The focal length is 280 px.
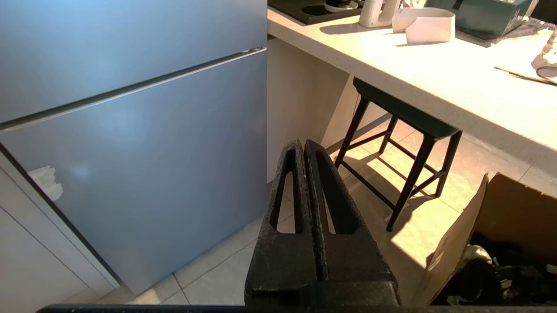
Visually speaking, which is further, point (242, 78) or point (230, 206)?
point (230, 206)

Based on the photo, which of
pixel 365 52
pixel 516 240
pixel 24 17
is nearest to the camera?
pixel 24 17

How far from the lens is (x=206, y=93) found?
733 millimetres

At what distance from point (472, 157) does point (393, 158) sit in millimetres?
461

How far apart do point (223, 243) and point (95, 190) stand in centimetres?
62.8

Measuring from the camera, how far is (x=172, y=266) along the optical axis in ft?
3.466

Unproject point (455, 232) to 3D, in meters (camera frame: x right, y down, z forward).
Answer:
(0.650, 0.284, 1.031)

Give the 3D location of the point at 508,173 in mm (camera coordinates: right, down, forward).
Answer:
(1237, 100, 1504)

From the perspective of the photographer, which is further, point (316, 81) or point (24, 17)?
point (316, 81)

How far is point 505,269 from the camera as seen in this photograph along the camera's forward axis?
3.461 ft

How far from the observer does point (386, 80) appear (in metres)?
0.579

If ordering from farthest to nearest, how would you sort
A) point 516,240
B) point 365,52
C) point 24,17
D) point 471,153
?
point 471,153, point 516,240, point 365,52, point 24,17

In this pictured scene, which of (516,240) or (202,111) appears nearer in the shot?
(202,111)

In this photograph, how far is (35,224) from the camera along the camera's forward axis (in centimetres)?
72.1

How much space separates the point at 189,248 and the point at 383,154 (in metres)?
1.137

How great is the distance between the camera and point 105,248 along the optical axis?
0.800 metres

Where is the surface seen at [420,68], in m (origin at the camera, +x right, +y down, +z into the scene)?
(0.296, -0.181, 0.589)

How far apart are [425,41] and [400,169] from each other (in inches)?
38.22

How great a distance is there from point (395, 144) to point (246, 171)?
2.972ft

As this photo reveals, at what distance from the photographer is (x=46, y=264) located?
0.803m

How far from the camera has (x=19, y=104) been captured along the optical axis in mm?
499

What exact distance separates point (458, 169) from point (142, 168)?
1553 millimetres

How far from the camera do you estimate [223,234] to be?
1159mm
